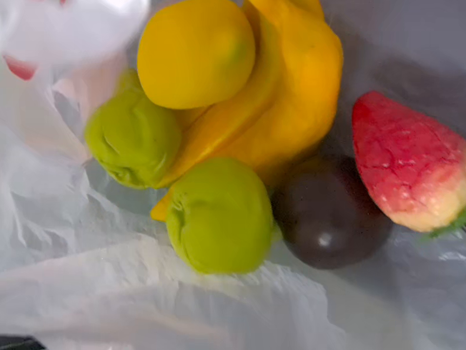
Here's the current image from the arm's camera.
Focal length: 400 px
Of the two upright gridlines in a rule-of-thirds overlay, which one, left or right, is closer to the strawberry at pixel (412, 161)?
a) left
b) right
b

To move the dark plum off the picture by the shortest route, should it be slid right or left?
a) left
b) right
b

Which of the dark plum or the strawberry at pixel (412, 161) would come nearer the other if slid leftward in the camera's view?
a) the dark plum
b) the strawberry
b

